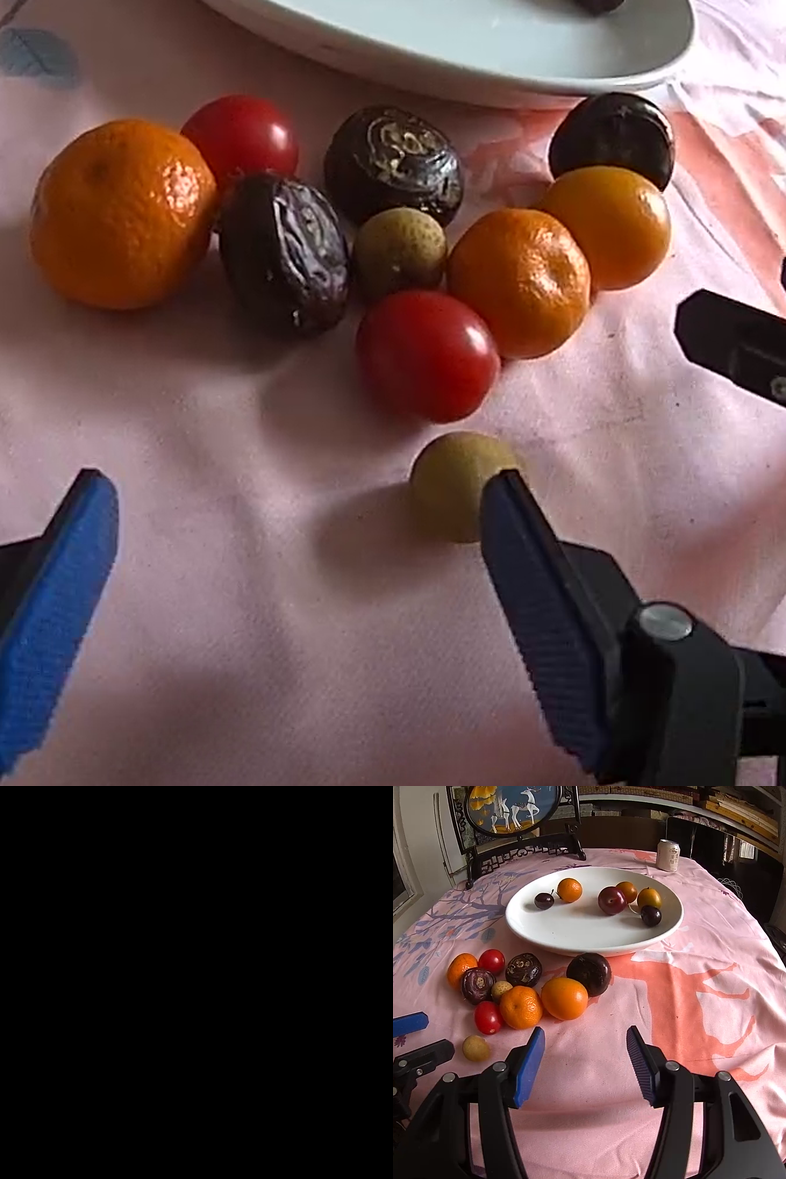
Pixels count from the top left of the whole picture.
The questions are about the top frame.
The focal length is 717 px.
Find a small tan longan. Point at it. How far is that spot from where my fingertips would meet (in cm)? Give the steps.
Where the fingertips would meet: at (294, 482), depth ≈ 13.1 cm
Small tan longan: at (458, 485), depth ≈ 13.7 cm
Ahead = object depth − fingertip depth = 13.7 − 13.1 = 0.6 cm
Right of the fingertips ≈ 3.3 cm
Down from the fingertips ≈ 0.3 cm
Distance = √(ahead² + right² + down²) = √(0.6² + 3.3² + 0.3²) = 3.4 cm
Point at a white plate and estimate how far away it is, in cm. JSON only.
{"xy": [527, 48], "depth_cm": 26.2}
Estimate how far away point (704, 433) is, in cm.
17.7
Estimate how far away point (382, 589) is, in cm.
13.9
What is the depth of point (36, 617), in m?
0.080
